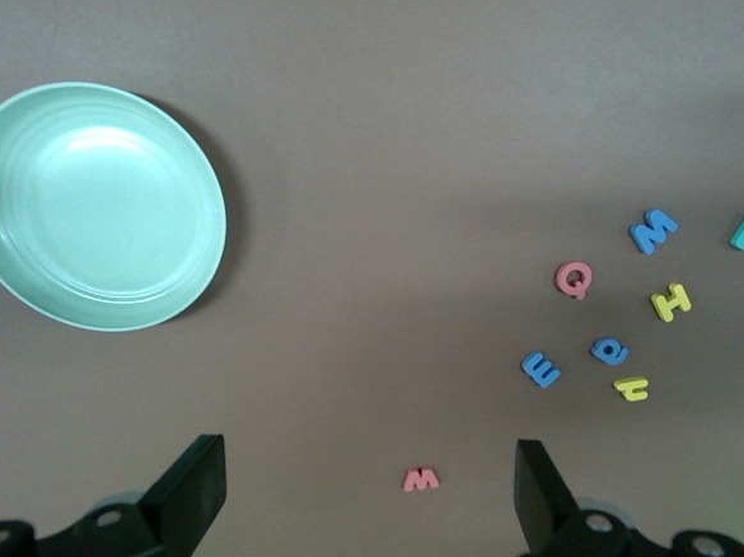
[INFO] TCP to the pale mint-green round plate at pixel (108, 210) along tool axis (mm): 254
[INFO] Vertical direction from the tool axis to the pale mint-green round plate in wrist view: up
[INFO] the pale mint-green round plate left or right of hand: left
